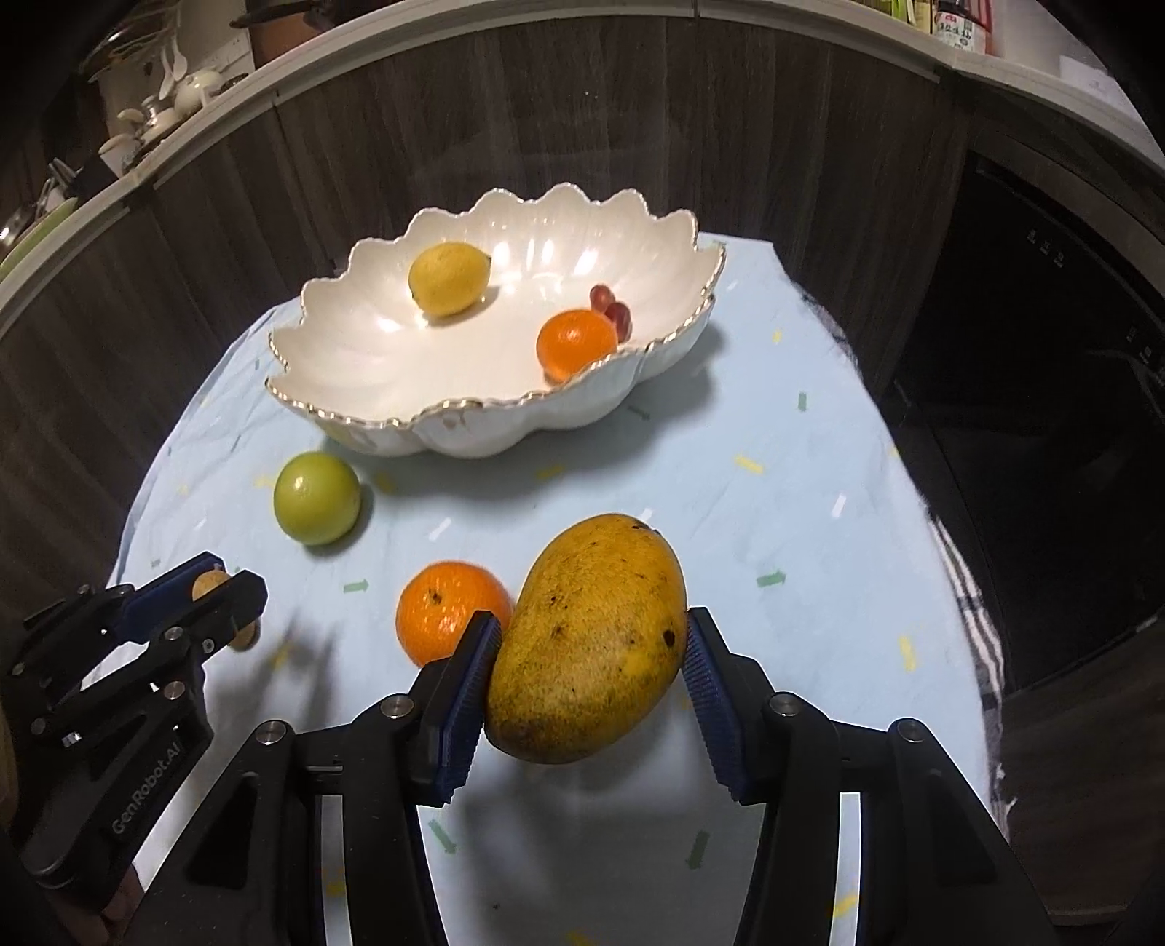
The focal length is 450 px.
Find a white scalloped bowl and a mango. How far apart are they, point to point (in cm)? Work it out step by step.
White scalloped bowl: at (390, 382), depth ≈ 26.9 cm
Mango: at (596, 638), depth ≈ 9.7 cm
Gap across the image ≈ 17.2 cm
Depth gap = 26.9 − 9.7 = 17.2 cm
Distance = √(gap across the image² + depth gap²) = √(17.2² + 17.2²) = 24.3 cm
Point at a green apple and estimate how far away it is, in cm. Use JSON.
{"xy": [317, 487], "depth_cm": 18.5}
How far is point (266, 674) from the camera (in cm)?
16.7
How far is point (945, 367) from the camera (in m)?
0.516
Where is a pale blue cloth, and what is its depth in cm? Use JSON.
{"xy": [580, 855], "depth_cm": 12.4}
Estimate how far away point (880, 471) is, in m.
0.198
